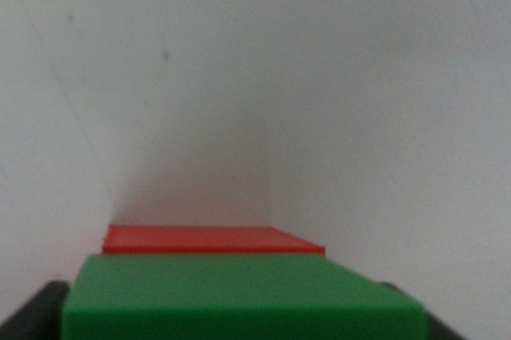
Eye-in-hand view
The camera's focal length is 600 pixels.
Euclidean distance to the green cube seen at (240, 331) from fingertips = 3 centimetres
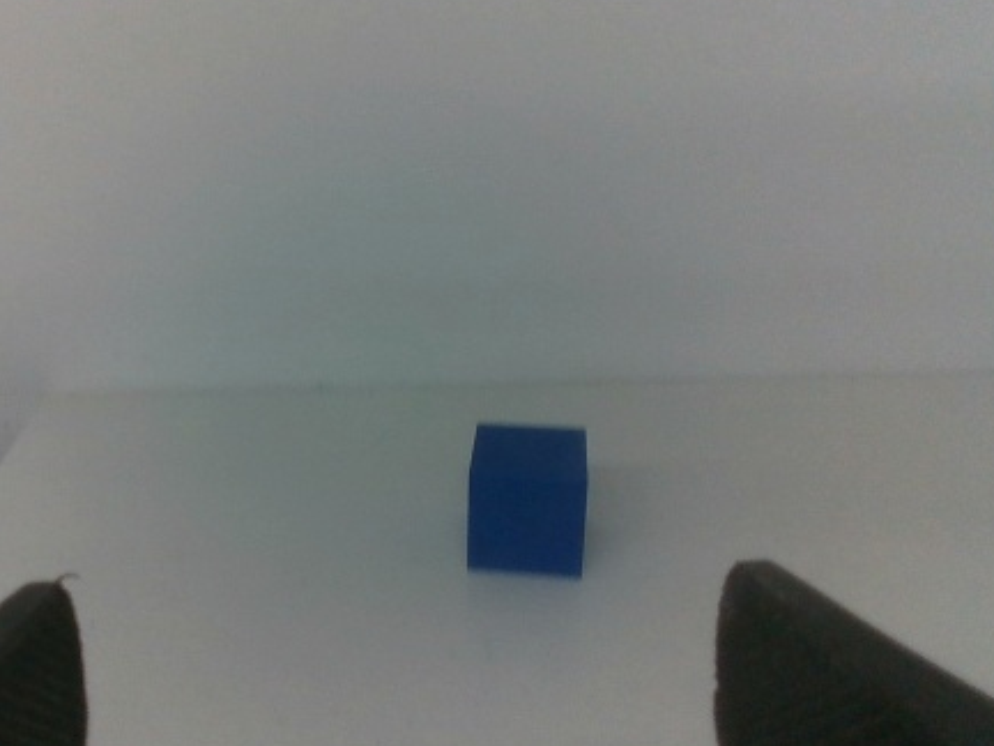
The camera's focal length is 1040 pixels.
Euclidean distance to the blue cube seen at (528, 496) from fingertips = 34 centimetres
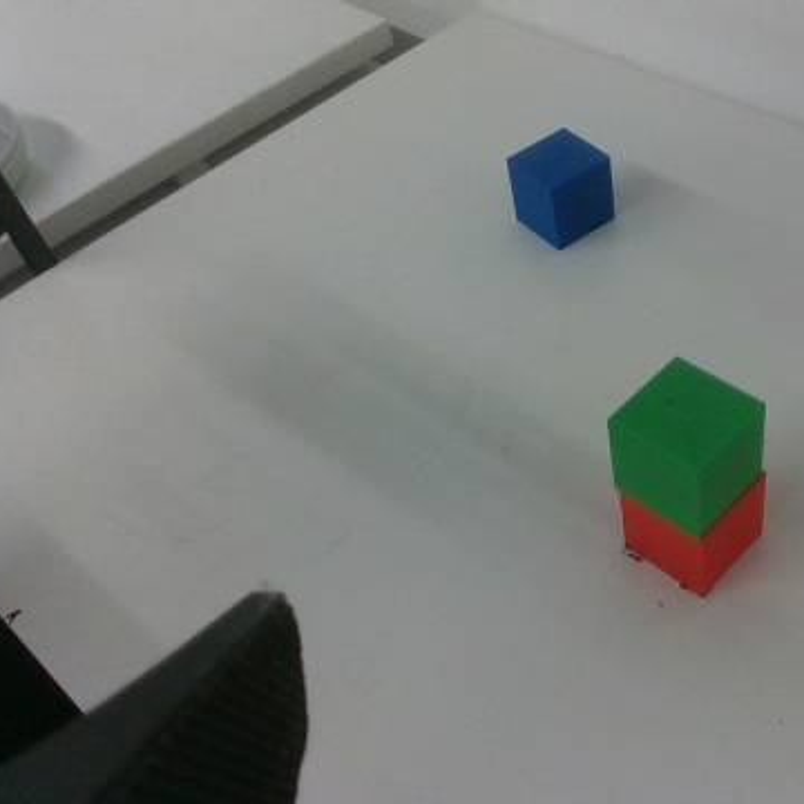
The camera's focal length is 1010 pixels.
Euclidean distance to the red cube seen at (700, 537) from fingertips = 34 centimetres
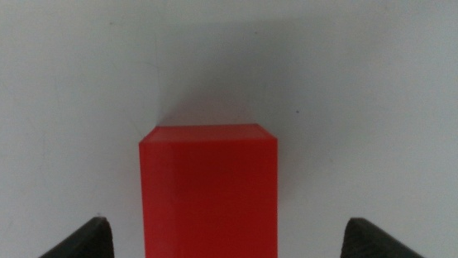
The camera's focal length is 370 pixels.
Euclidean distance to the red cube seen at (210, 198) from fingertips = 2 centimetres
